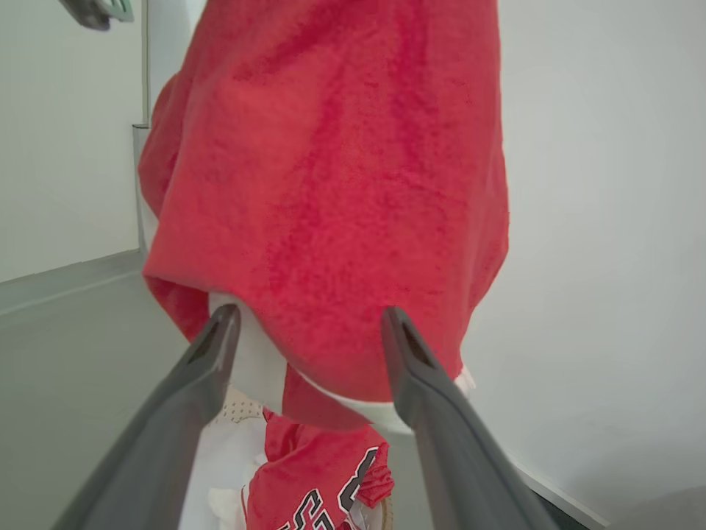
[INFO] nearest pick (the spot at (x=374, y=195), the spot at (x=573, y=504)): the spot at (x=374, y=195)
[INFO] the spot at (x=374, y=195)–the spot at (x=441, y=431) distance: 80 mm
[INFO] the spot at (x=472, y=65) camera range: 119 mm
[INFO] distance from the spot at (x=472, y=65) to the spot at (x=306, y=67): 52 mm
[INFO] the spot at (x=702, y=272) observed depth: 437 mm
